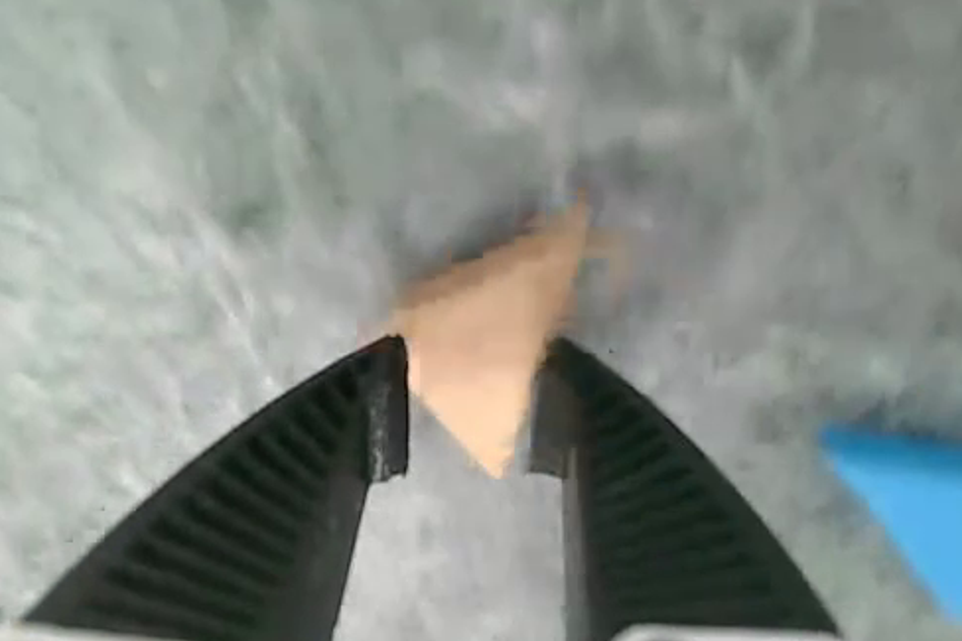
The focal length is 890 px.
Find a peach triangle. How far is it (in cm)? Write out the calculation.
Pixel: (493, 314)
Edge pixels: (411, 286), (548, 343)
Span in the image = sqrt((548 - 411)^2 + (343 - 286)^2) = 148 px
Actual span: about 2.2 cm
Depth = focal length * actual span / span in the image = 890 * 2.2 / 148 = 13.2 cm
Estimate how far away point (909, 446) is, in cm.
12.7
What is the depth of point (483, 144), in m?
0.12
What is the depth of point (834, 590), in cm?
14.0
